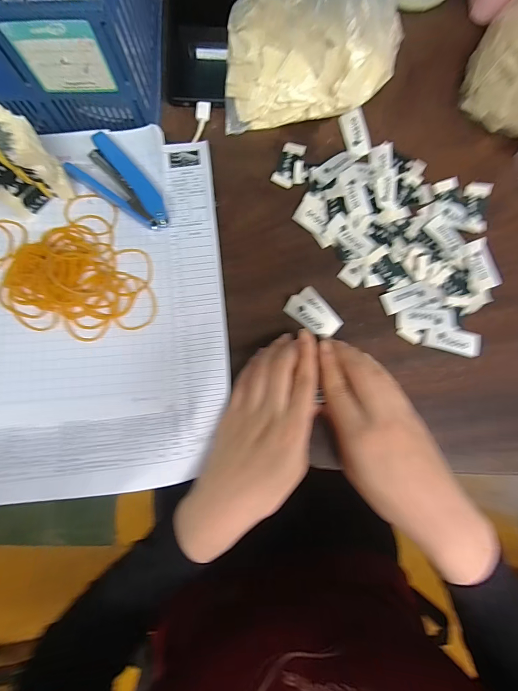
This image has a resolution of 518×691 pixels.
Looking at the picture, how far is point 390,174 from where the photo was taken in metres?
0.33

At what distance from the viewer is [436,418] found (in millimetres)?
302

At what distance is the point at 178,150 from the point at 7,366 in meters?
0.24

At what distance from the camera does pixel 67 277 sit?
28.0 cm

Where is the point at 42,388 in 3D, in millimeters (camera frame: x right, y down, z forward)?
(-179, 36, 279)

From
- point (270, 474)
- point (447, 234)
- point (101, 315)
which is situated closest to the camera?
point (270, 474)

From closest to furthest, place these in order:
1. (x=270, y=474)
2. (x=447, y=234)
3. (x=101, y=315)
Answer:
(x=270, y=474), (x=101, y=315), (x=447, y=234)

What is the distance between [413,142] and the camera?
0.35m

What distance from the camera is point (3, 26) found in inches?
8.74

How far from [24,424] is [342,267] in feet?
1.02

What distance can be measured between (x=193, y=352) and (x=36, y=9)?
24.8 centimetres

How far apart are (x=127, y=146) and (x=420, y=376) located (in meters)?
0.34

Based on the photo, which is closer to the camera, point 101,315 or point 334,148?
point 101,315

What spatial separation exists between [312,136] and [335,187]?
6.6cm

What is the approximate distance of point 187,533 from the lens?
250 millimetres

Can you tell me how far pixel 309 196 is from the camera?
324 mm

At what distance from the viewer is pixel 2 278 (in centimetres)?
28.2

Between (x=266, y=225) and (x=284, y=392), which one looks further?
(x=266, y=225)

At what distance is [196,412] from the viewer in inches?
11.14

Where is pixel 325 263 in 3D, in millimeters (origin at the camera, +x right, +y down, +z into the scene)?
(63, -78, 322)

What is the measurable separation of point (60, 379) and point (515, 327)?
0.41 metres

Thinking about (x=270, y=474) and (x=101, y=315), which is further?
(x=101, y=315)

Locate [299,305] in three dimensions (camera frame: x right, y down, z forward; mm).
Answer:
(37, -37, 308)
